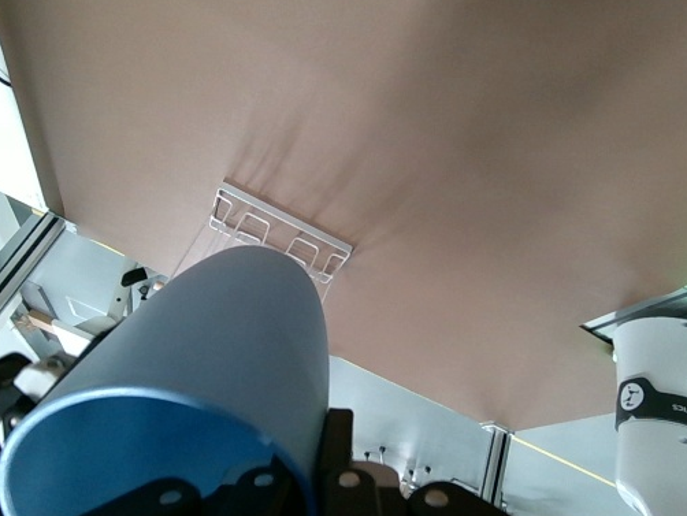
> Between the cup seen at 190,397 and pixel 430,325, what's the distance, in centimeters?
88.7 cm.
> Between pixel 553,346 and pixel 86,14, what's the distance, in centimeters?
83.4 cm.
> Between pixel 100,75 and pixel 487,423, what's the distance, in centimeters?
113.4 cm.
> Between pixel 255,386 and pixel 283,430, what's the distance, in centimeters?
1.2 cm.
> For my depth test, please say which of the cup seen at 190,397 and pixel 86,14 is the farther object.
Pixel 86,14.
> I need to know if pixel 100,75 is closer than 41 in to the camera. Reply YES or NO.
YES.
